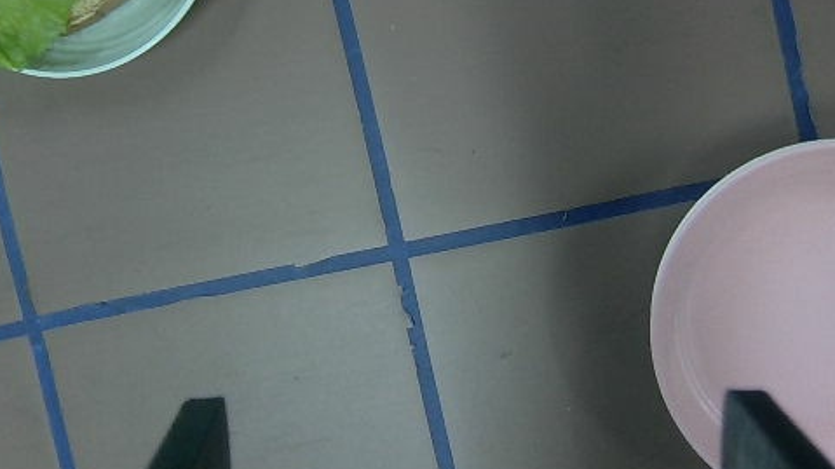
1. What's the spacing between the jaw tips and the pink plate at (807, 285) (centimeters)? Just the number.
36.4
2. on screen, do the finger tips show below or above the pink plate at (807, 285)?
below
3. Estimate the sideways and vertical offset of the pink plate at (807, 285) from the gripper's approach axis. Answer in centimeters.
21.0 right / 6.7 down
